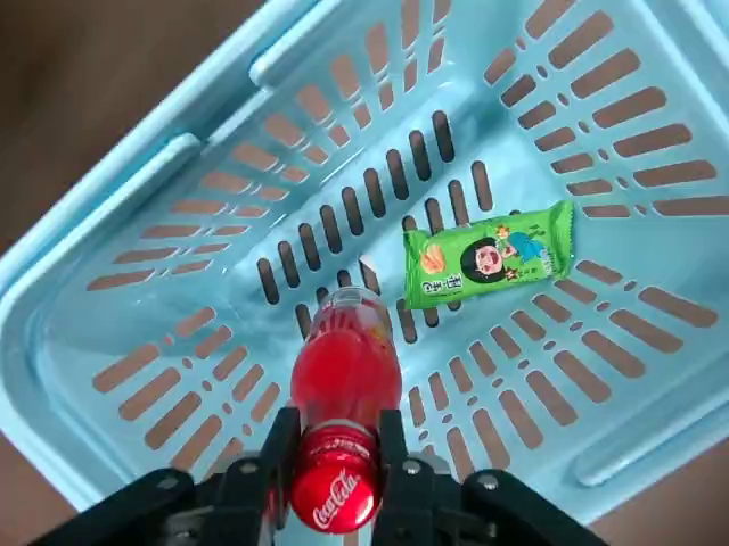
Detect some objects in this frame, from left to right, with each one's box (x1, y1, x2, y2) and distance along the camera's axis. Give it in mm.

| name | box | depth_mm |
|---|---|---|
| light blue plastic basket | [0, 0, 729, 522] | 275 |
| green snack package | [404, 200, 573, 309] | 308 |

